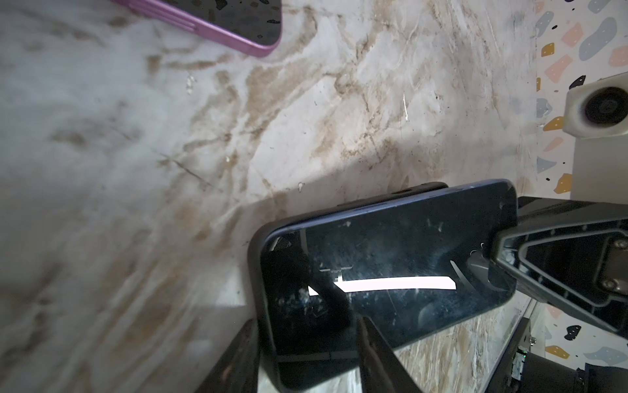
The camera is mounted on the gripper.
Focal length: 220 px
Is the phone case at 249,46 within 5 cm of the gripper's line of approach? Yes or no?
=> No.
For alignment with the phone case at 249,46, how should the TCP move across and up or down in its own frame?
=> Left by 2.3 cm, up by 10.2 cm.
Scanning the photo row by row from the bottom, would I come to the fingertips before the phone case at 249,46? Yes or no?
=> Yes.
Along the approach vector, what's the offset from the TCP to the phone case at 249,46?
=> 4.6 cm.
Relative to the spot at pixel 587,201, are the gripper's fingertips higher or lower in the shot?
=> Lower.
